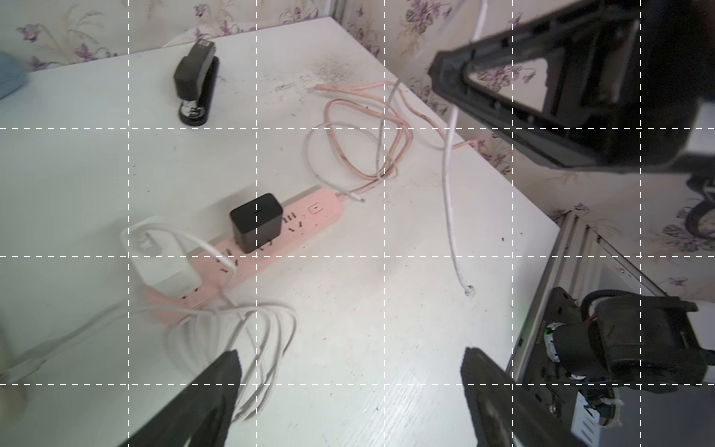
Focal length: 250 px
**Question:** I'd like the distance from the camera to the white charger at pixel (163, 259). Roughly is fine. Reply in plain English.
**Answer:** The distance from the camera to the white charger at pixel (163, 259) is 205 millimetres.

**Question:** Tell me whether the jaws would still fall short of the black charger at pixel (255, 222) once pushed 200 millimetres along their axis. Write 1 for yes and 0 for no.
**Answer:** 0

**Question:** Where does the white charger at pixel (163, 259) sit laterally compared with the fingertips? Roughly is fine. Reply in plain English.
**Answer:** The side offset from the fingertips to the white charger at pixel (163, 259) works out to 155 millimetres to the left.

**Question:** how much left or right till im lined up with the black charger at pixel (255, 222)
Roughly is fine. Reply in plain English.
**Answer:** The off-center distance of the black charger at pixel (255, 222) from the gripper centerline is 95 millimetres to the left.

